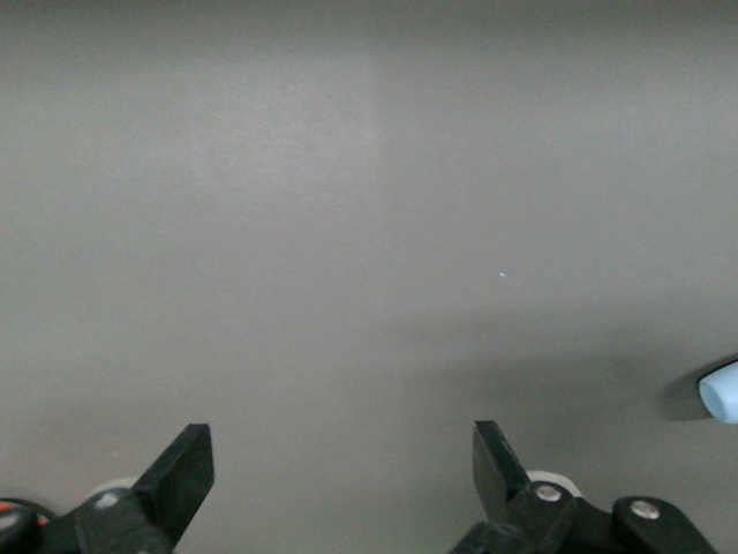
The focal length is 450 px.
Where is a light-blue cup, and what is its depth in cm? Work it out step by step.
Location: (718, 387)
Opposite edges: (718, 371), (718, 418)
Apparent size = 418 - 371 = 47 px
Real size ≈ 5.6 cm
Depth = focal length × real size / apparent size = 450 × 5.6 / 47 = 53.6 cm
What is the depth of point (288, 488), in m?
0.586
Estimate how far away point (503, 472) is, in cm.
11.7
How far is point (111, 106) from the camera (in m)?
0.516
